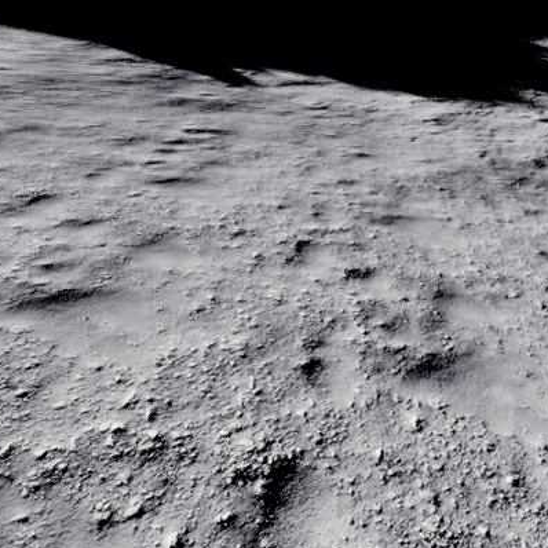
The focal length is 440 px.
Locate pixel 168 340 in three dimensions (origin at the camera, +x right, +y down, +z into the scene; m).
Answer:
(-1.08, 0.69, 4.44)

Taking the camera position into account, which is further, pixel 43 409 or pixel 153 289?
pixel 153 289

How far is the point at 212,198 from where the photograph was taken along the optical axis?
7.95 m

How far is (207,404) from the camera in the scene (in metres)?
3.79

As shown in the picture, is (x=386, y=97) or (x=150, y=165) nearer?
(x=150, y=165)

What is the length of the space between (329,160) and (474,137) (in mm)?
6617

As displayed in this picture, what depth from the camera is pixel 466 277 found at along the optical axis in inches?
267

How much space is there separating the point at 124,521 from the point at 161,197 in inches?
226

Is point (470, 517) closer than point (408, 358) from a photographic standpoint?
Yes

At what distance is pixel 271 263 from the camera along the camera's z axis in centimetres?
621

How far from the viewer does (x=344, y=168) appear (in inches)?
427

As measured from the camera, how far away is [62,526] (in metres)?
2.71

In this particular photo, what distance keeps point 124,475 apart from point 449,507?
2.44 meters

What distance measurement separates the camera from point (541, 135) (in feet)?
52.6

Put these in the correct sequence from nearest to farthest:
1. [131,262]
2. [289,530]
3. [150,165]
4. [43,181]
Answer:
[289,530], [131,262], [43,181], [150,165]

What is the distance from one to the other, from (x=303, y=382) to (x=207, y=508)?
1.58 metres

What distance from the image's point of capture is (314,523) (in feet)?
9.81

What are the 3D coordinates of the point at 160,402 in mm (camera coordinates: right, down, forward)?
(-983, 1118, 3724)

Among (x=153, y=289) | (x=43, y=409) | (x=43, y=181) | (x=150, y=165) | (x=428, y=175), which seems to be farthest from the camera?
(x=428, y=175)

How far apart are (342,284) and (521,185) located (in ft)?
26.5

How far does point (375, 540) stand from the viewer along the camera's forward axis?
116 inches

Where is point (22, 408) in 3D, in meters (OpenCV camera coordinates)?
(-2.03, 1.09, 3.45)

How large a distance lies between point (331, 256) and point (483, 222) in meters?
4.16
